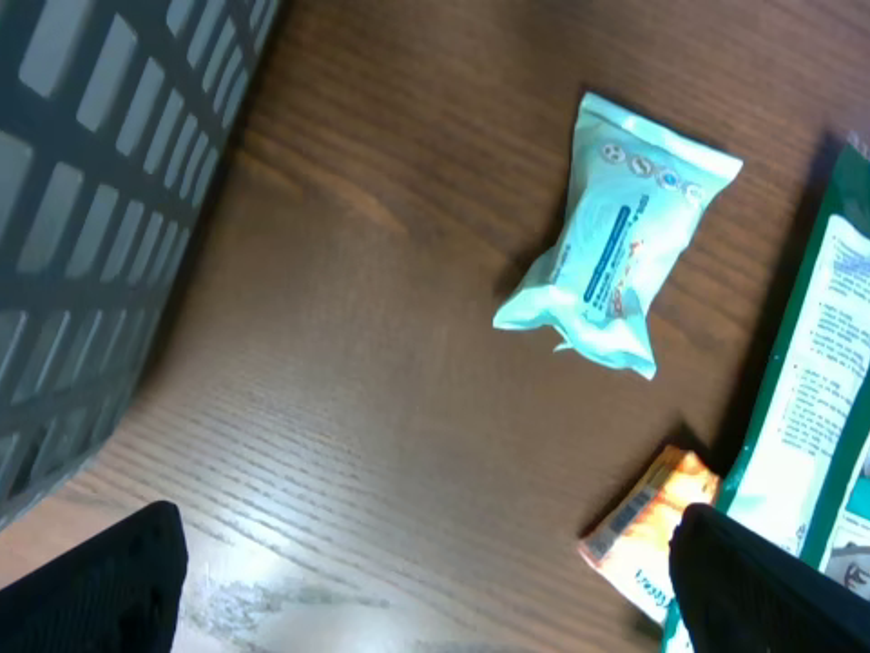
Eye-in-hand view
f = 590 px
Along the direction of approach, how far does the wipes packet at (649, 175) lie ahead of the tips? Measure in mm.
217mm.
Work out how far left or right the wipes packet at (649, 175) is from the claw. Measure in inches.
4.3in to the right.
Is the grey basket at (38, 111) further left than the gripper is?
Yes.
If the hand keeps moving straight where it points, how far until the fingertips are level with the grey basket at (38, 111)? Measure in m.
0.052m.
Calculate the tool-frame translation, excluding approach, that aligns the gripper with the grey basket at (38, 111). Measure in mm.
76mm to the left; 60mm up.
